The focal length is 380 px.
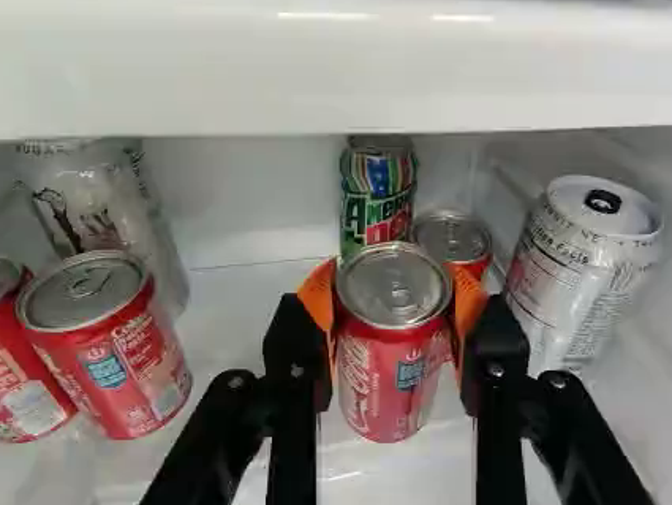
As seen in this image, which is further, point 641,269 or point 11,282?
point 11,282

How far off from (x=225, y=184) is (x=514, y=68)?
0.32 metres

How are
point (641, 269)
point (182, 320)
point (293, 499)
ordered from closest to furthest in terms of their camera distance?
point (293, 499)
point (641, 269)
point (182, 320)

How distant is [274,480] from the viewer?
0.337 feet

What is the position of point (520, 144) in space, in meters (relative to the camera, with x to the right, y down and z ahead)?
(0.155, -0.090, 0.292)

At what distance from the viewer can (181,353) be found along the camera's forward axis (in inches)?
10.03

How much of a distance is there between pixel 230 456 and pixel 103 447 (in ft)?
0.58

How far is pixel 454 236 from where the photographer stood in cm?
23.6

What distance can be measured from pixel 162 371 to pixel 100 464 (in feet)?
0.23

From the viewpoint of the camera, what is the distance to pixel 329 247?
0.39 m

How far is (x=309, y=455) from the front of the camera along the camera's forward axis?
4.25 inches

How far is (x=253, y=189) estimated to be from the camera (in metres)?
0.35

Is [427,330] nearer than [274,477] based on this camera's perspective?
No

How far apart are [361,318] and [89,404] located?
175 mm

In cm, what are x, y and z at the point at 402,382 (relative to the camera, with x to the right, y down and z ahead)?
(2.6, 5.0, 14.7)

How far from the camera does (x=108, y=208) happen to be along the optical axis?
24.1 cm

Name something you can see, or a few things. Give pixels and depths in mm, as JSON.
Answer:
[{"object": "small red can", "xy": [454, 238], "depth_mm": 235}, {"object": "silvery can", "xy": [577, 274], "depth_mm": 166}, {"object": "white ledge", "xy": [380, 62], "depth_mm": 43}, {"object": "gripped can", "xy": [392, 369], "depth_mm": 143}, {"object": "green can", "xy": [375, 203], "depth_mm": 301}, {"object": "pale can", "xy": [86, 195], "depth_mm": 232}]

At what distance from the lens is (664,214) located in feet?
0.56
